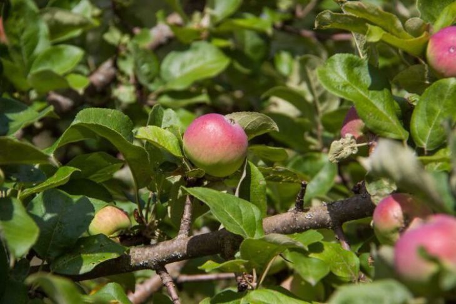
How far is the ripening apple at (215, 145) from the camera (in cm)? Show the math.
Opposite edges: (182, 145), (248, 145)
Actual size ≈ 5.5 cm
Size in the image = 248 − 182 = 66 px
Focal length ≈ 2500 px
Distance from the camera = focal length × actual size / size in the image = 2500 × 5.5 / 66 = 208.3 cm
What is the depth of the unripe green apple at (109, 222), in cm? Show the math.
Opposite edges: (89, 224), (131, 224)
Actual size ≈ 3.6 cm
Size in the image = 131 − 89 = 42 px
Distance from the camera = focal length × actual size / size in the image = 2500 × 3.6 / 42 = 214.3 cm
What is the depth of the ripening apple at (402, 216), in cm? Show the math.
Opposite edges: (377, 238), (423, 202)
Actual size ≈ 4.6 cm
Size in the image = √((423 − 377)² + (238 − 202)²) = 58 px
Distance from the camera = focal length × actual size / size in the image = 2500 × 4.6 / 58 = 198.3 cm
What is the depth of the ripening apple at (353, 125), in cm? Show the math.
Opposite edges: (353, 106), (353, 137)
Actual size ≈ 2.6 cm
Size in the image = 137 − 106 = 31 px
Distance from the camera = focal length × actual size / size in the image = 2500 × 2.6 / 31 = 209.7 cm
